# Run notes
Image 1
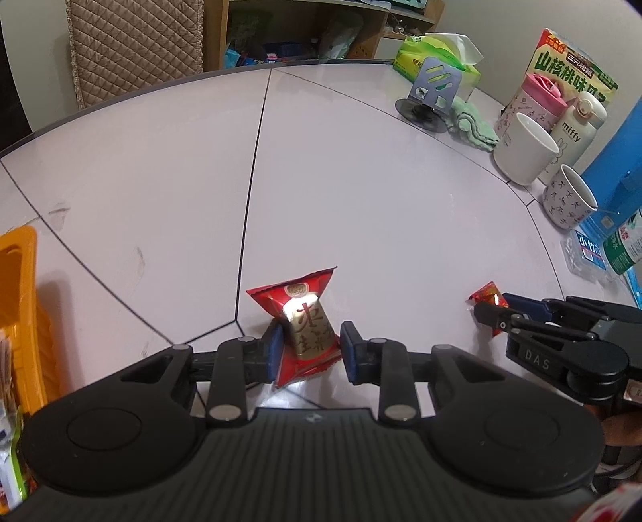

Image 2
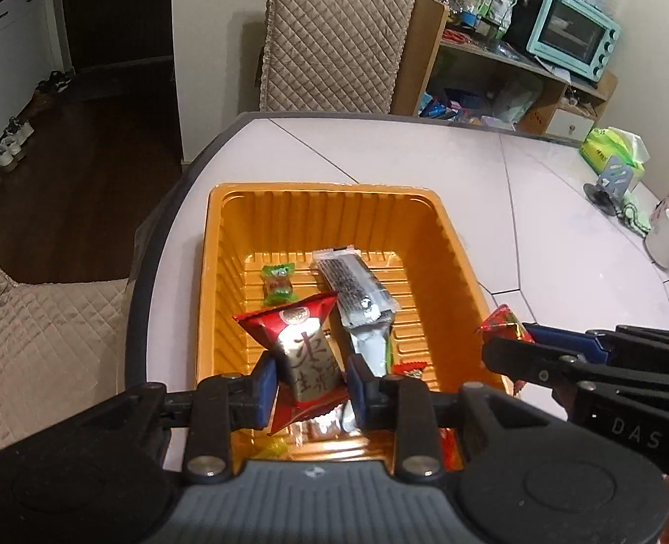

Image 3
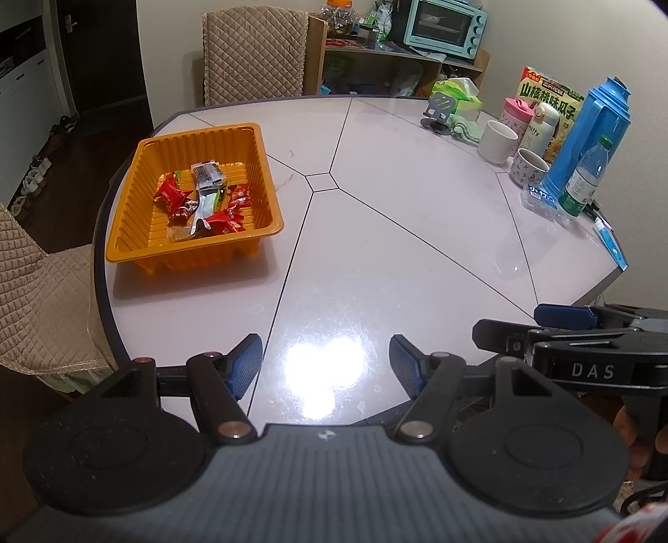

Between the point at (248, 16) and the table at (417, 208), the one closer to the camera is the table at (417, 208).
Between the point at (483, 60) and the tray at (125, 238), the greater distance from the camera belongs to the point at (483, 60).
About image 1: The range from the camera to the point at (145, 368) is 8 centimetres.
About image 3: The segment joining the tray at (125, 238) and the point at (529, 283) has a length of 59 centimetres.
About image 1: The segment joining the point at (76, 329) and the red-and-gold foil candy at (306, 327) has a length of 17 centimetres.
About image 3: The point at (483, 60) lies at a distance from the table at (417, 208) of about 136 centimetres.
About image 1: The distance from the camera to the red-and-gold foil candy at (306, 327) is 14 centimetres.
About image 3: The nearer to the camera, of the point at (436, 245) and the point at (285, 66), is the point at (436, 245).
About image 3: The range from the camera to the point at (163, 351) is 31 centimetres.
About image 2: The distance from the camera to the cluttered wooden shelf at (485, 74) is 132 centimetres.
